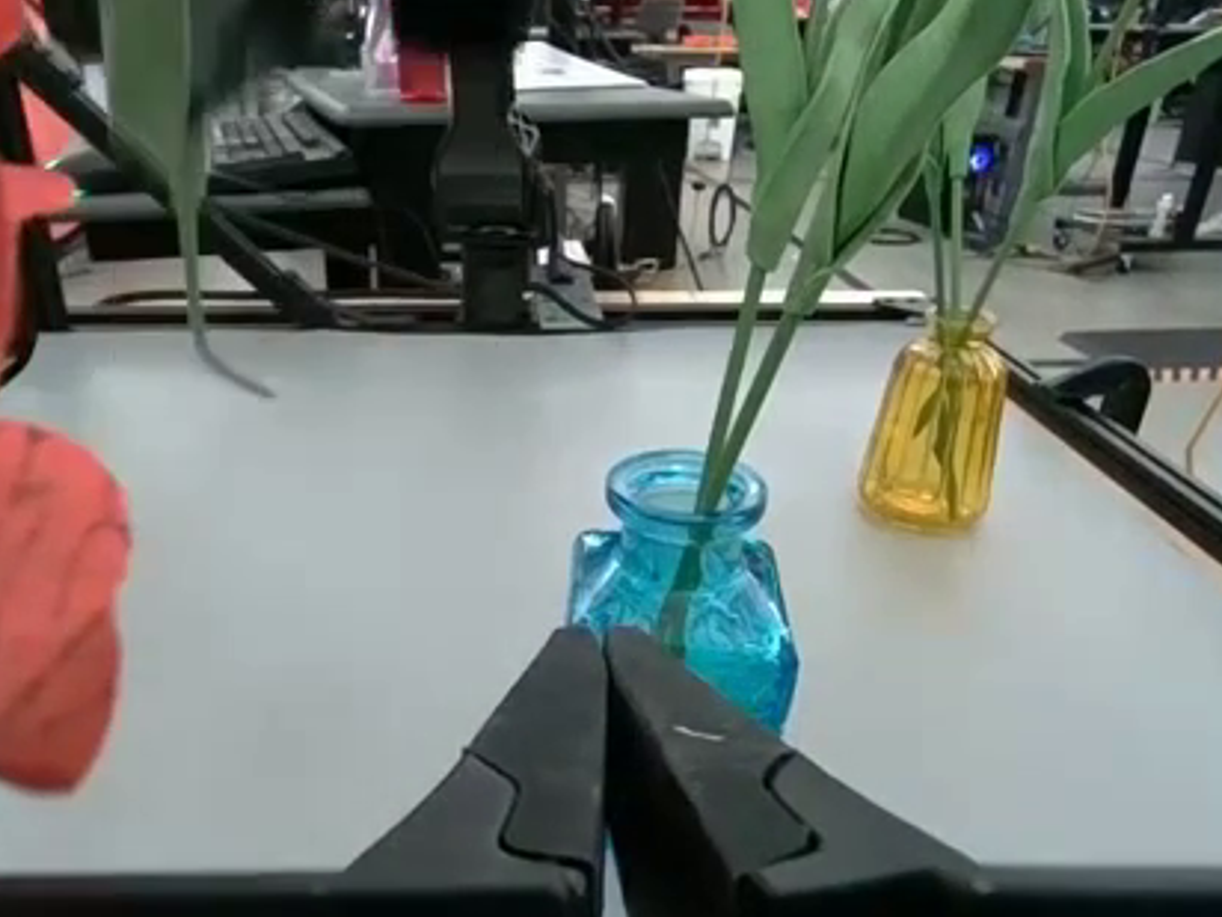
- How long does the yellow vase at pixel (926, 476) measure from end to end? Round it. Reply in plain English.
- 11 cm, roughly.
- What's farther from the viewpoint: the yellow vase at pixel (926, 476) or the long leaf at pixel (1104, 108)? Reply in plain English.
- The yellow vase, it's more distant.
